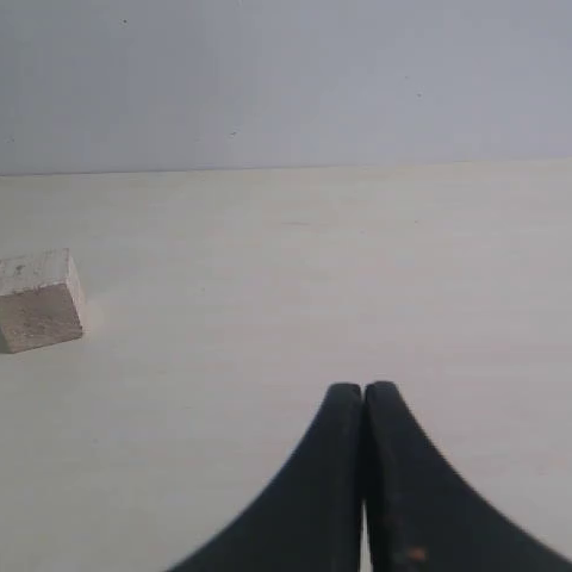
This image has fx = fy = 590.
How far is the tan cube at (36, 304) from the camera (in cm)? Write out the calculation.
True size ≈ 6.9 cm
Opposite edges: (26, 255), (46, 346)
Apparent size = √((46 − 26)² + (346 − 255)²) = 93 px
Distance from the camera = focal length × true size / apparent size = 590 × 6.9 / 93 = 43.8 cm
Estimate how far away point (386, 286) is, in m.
0.49
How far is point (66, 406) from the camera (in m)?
0.38
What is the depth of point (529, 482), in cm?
32.7
